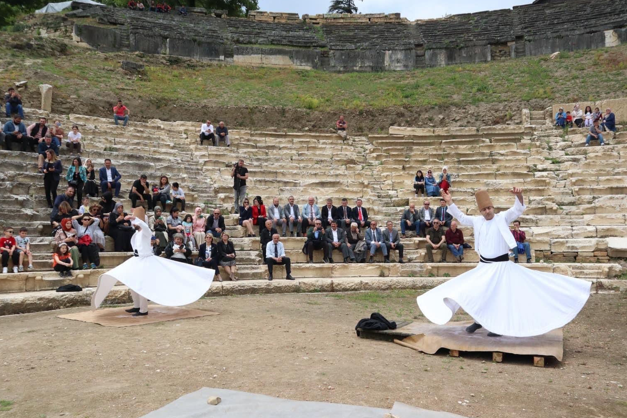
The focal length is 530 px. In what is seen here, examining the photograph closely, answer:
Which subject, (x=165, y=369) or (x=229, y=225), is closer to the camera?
(x=165, y=369)

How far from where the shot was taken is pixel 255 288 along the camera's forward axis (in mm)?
10554

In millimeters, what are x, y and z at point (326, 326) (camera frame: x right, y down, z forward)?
(178, 1636, 7336)

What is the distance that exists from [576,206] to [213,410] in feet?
43.8

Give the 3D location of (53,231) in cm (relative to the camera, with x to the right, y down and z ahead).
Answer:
(-533, 46, 1078)

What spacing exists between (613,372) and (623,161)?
41.0 ft

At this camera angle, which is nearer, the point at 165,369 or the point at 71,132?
the point at 165,369

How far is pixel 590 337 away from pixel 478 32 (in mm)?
32362

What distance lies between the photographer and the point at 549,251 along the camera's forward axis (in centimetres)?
1269

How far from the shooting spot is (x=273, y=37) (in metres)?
35.0

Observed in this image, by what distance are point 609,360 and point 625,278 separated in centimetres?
626

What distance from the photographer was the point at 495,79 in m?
28.1

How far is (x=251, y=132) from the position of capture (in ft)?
66.8

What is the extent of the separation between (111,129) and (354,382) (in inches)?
606

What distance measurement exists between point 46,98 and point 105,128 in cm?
434

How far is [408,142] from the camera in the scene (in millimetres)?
19624

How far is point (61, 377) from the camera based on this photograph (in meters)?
4.81

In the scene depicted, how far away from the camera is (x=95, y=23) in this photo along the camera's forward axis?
31929mm

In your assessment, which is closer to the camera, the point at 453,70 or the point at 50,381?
the point at 50,381

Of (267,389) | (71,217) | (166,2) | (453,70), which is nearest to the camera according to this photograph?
(267,389)

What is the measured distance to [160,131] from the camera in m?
18.9

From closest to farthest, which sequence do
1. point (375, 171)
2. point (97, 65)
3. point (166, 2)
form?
point (375, 171), point (97, 65), point (166, 2)

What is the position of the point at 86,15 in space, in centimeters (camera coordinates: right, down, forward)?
(-1393, -1191, 3233)
